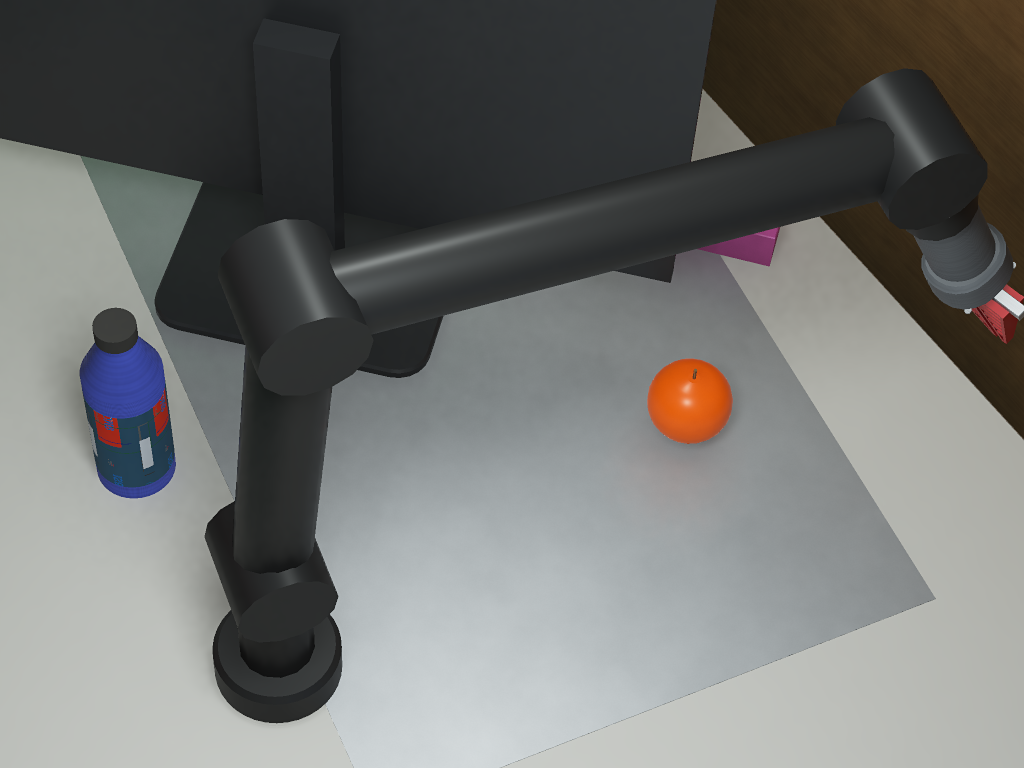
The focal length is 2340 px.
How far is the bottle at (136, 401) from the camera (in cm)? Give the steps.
Real size ≈ 5.8 cm
Endpoints: (85, 408), (167, 397)
Apparent size = √((167 − 85)² + (408 − 397)²) = 83 px
Depth = focal length × real size ÷ apparent size = 2340 × 5.8 ÷ 83 = 163.5 cm
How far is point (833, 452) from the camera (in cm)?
176.9
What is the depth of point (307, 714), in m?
1.61
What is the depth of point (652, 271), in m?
1.74
